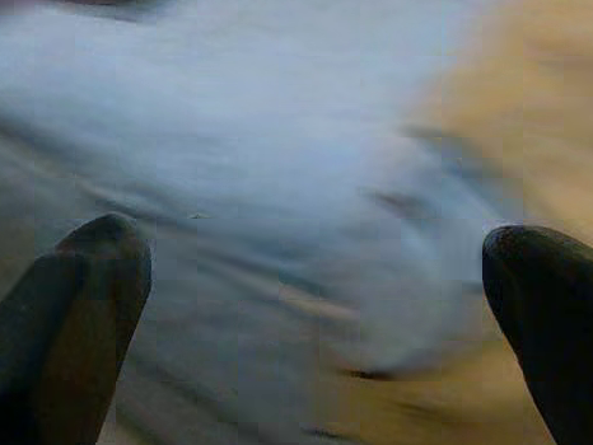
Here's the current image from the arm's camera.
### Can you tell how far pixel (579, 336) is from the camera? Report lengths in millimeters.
78 millimeters

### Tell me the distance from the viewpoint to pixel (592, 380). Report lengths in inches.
3.0 inches

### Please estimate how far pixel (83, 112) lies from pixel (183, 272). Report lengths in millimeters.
182 millimeters

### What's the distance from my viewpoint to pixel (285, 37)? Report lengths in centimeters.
52.1 centimeters

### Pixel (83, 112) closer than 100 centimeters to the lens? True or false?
true

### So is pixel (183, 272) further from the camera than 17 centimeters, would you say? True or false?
true

